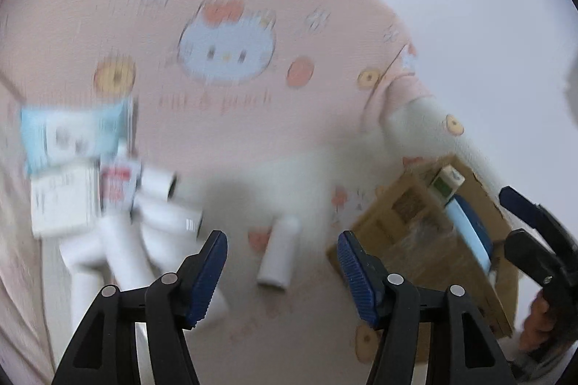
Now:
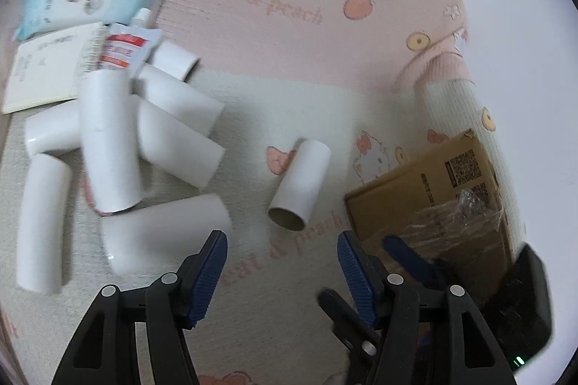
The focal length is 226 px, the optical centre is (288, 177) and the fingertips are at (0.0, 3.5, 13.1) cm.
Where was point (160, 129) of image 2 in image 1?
[160, 244]
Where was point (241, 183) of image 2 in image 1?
[231, 266]
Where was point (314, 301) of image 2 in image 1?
[312, 350]
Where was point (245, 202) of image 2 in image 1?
[237, 280]
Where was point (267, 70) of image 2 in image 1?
[236, 162]
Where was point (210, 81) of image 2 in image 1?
[190, 187]
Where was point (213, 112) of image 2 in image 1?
[196, 218]
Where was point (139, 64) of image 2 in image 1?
[132, 194]
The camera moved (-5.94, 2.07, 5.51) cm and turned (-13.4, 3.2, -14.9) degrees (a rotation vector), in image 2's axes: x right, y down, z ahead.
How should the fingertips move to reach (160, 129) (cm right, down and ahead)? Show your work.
Same point in image 1: (160, 244)
Lens distortion: too large to triangulate
Depth by eye ≈ 15.4 cm
Right of the camera ≈ -10.1 cm
Down from the camera ≈ -3.7 cm
From the fingertips = (right, down, depth) − fingertips = (-10.1, -3.7, 15.4) − (0.0, 3.5, 13.1) = (-10.1, -7.2, 2.3) cm
Would the fingertips close on that exact spot? no
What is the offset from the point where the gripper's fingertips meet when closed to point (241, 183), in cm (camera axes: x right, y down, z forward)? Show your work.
Same point in image 1: (231, 266)
Lens distortion: too large to triangulate
Depth by eye ≈ 22.1 cm
Right of the camera = (x − centre x) × depth / focal length = (241 − 288) × 22.1 / 226 = -4.6 cm
Down from the camera = (y − centre y) × depth / focal length = (183 − 177) × 22.1 / 226 = 0.6 cm
From the fingertips = (right, down, depth) − fingertips = (-4.6, 0.6, 22.1) − (0.0, 3.5, 13.1) = (-4.6, -2.9, 9.0) cm
Would the fingertips close on that exact spot? no
